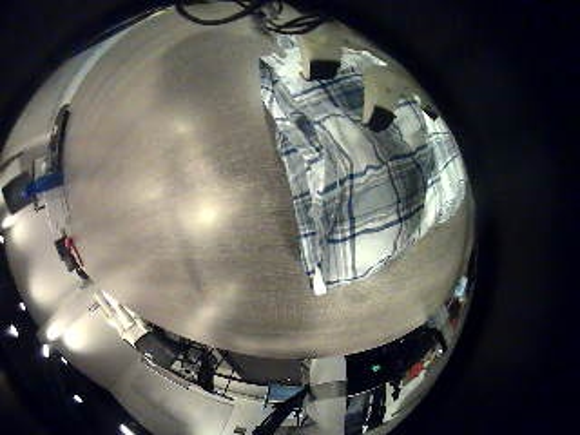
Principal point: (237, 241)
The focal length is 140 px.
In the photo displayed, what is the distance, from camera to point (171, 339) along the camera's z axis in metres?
1.045

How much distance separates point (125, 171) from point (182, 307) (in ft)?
0.747

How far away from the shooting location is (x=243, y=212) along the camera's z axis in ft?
0.370

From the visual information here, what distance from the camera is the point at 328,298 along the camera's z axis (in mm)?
120

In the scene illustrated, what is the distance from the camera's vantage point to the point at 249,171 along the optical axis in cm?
9.7

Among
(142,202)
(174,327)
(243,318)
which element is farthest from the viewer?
(174,327)

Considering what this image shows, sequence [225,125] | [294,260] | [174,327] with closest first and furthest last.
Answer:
[225,125]
[294,260]
[174,327]

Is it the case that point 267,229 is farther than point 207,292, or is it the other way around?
point 207,292

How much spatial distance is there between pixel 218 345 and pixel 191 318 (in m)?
0.094

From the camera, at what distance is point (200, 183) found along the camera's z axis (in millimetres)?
113

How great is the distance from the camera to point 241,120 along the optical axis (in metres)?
0.081

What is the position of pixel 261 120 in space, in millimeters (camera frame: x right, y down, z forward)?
(19, -89, 78)

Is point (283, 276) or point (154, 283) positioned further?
point (154, 283)

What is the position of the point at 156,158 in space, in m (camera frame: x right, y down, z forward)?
(-0.082, -0.086, 0.115)

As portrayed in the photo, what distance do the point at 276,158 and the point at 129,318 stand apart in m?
2.410

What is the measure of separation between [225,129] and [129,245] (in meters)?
0.222

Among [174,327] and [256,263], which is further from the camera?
[174,327]

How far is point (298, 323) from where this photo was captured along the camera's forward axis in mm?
148

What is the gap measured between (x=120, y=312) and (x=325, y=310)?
2.400m

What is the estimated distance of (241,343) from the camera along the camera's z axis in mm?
209

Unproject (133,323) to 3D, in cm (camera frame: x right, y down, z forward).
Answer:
(-150.0, 120.8, 148.2)

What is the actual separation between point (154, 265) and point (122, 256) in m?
0.107

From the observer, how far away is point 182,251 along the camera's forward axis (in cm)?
15.4
